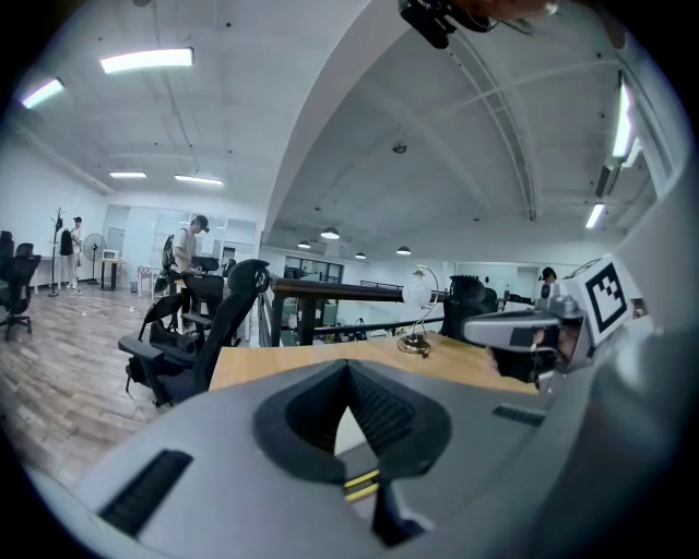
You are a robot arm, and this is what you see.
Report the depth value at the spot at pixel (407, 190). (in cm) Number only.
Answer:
353.6
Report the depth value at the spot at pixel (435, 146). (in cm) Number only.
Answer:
205.5
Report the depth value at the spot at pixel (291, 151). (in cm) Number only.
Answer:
126.9
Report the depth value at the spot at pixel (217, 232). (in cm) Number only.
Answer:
378.1
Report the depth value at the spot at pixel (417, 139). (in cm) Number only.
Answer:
200.4
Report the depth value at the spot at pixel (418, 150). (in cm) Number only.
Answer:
223.3
